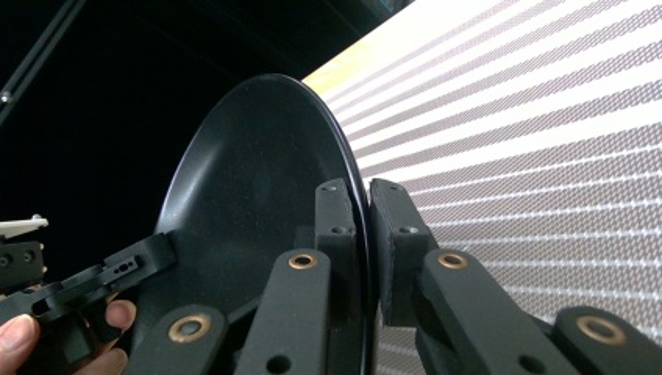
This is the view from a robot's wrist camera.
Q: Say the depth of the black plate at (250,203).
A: About 7.4 in from the camera.
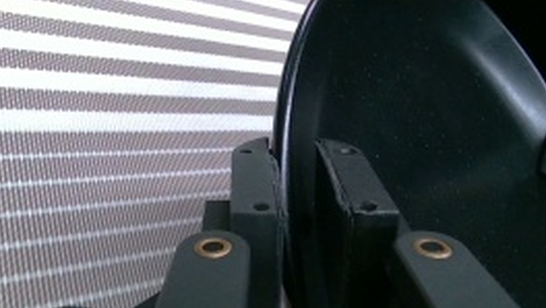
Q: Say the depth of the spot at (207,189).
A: About 9.2 in from the camera.
